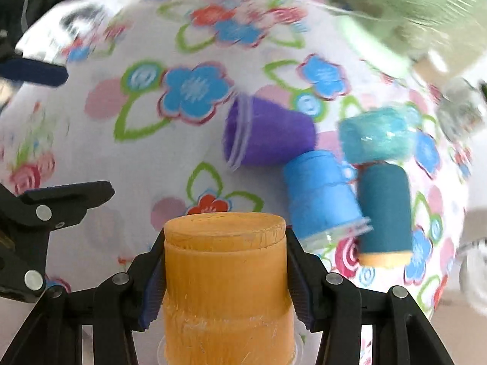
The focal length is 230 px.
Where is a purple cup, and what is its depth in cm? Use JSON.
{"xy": [262, 133], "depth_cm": 17.8}
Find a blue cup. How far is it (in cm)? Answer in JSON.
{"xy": [380, 133], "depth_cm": 20.6}
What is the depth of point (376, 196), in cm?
20.2
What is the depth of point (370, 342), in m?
0.193
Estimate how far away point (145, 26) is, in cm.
27.6
